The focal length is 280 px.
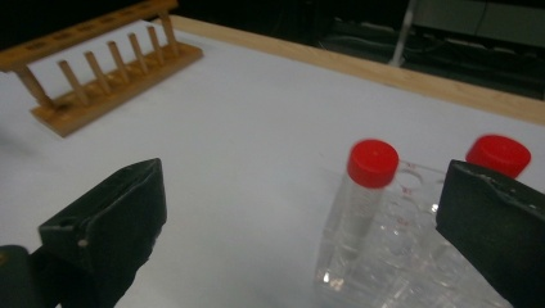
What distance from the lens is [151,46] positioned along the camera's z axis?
507mm

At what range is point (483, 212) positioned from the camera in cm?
7.1

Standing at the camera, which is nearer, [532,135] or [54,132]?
[532,135]

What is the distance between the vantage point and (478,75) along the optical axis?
1.54 m

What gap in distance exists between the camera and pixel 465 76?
1534mm

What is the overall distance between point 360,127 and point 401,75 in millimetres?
183

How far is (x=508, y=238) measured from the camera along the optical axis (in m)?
0.07

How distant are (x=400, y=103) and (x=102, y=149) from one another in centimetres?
36.5

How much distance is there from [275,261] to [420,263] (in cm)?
10.6

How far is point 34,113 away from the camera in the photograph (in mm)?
341

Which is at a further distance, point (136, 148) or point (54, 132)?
point (54, 132)

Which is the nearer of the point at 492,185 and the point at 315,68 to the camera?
the point at 492,185

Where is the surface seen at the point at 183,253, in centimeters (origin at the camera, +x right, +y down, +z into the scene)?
(-7.2, 8.1, 22.5)

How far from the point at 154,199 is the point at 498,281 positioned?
0.299 ft

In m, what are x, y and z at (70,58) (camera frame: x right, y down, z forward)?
(-0.345, -0.163, 0.473)

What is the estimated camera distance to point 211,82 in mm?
407

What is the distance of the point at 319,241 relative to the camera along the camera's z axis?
22.9 cm
